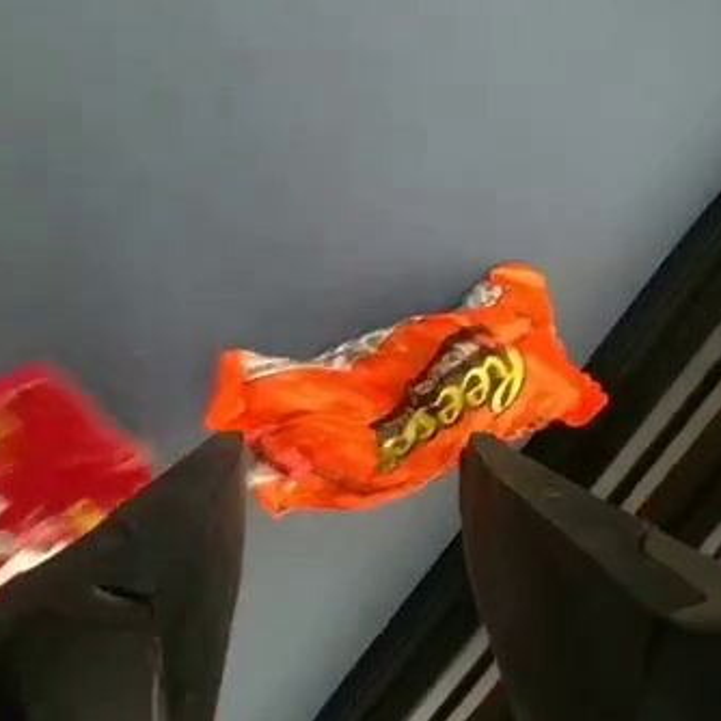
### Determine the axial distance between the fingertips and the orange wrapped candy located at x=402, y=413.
About 0.006 m.

